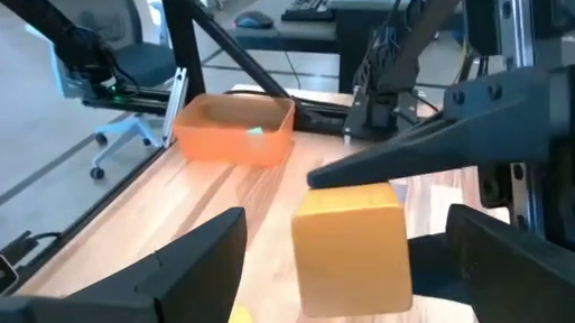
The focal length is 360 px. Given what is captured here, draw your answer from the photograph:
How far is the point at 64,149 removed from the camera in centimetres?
231.5

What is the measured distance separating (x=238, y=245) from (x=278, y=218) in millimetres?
407

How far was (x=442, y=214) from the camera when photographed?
1.593 ft

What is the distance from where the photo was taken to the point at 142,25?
7.535ft

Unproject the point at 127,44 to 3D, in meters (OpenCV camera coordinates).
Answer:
(-0.909, -0.668, 2.121)

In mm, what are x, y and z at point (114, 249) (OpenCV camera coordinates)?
(-218, 111, 473)

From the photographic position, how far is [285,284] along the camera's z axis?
1.354 ft

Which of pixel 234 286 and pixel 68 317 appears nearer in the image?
pixel 68 317

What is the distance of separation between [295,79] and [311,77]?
5.03 inches

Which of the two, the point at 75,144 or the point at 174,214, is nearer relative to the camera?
the point at 174,214

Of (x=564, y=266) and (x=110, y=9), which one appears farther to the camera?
(x=110, y=9)

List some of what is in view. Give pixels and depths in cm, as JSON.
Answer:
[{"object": "block", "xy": [351, 246], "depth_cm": 9.7}]

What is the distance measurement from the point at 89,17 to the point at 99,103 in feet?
4.669

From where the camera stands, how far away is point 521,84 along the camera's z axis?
0.110m

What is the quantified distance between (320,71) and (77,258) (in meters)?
2.767

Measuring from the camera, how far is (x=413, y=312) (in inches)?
14.64

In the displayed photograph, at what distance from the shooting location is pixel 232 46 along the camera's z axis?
639 millimetres

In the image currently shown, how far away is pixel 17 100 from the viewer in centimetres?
296.0
